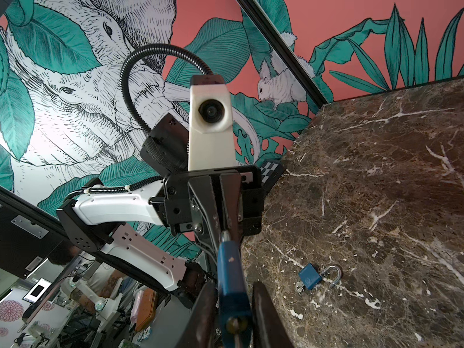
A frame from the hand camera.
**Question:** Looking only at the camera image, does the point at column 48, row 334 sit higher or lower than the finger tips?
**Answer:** lower

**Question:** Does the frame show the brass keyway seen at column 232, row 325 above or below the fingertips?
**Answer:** below

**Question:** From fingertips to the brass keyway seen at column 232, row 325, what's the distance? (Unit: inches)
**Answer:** 0.9 inches

